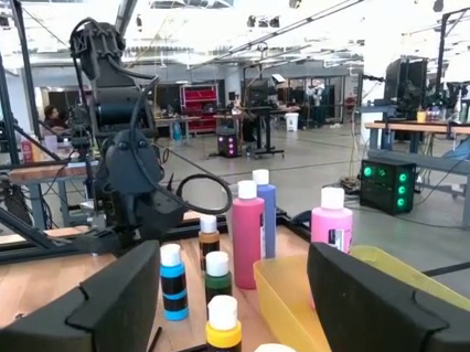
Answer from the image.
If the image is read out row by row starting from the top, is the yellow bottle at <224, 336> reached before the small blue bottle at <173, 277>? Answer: no
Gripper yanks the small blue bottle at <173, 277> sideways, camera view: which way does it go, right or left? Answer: right
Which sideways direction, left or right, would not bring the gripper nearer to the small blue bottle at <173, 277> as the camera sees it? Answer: right
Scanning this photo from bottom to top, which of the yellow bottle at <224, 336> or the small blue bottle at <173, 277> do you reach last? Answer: the small blue bottle
